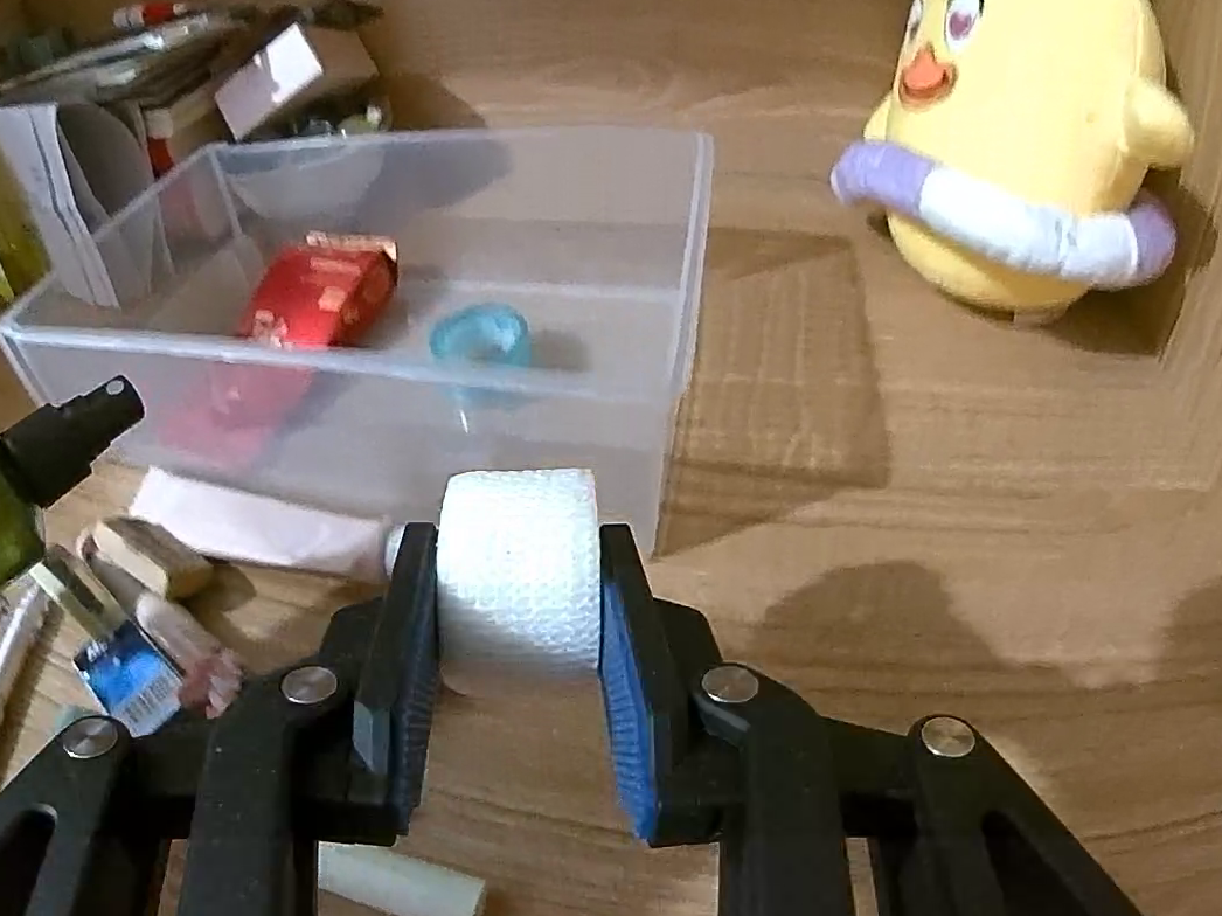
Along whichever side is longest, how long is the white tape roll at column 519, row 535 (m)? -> 0.034 metres
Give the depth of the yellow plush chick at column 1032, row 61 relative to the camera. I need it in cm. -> 19.4 centimetres
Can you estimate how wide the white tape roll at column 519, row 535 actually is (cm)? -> 2.4 centimetres
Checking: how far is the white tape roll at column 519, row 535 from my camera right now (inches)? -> 4.2 inches
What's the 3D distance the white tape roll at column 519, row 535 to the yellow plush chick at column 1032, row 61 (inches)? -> 9.8 inches
